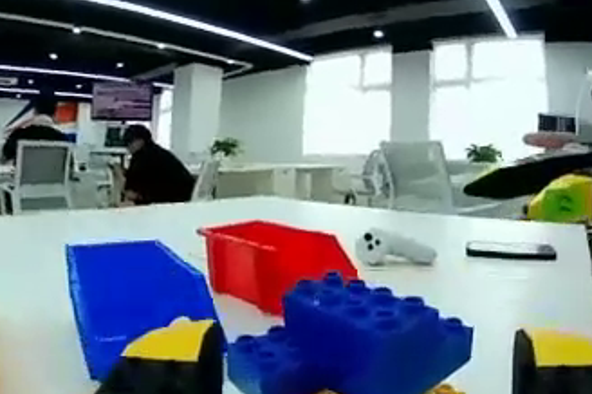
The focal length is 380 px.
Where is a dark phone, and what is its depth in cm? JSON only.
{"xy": [479, 250], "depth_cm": 65.5}
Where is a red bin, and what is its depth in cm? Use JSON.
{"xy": [259, 259], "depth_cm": 38.7}
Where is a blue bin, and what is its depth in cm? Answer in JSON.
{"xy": [130, 288], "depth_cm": 33.3}
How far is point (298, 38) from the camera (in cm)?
497.5
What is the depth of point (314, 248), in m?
0.471
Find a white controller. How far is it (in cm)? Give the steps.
Position in the image: (378, 246)
Edge pixels: (356, 246), (428, 246)
Size in pixels = 428 - 356 = 72 px
Real size ≈ 11.6 cm
Depth = focal length * real size / size in pixels = 380 * 11.6 / 72 = 61.2 cm
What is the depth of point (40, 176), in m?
1.929
